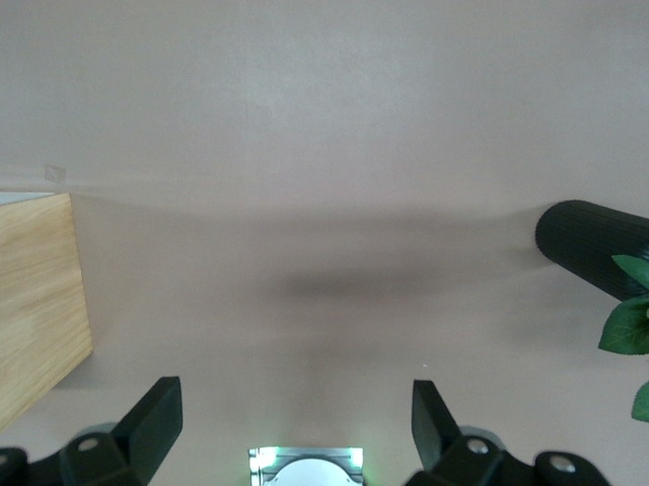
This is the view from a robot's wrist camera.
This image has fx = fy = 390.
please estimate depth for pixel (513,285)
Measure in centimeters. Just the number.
58.1

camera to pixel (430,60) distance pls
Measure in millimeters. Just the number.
503

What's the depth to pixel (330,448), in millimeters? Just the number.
666

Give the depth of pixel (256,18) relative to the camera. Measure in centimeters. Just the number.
49.4

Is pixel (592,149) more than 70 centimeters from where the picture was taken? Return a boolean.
False

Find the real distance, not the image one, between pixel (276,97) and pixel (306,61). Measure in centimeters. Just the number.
6.1

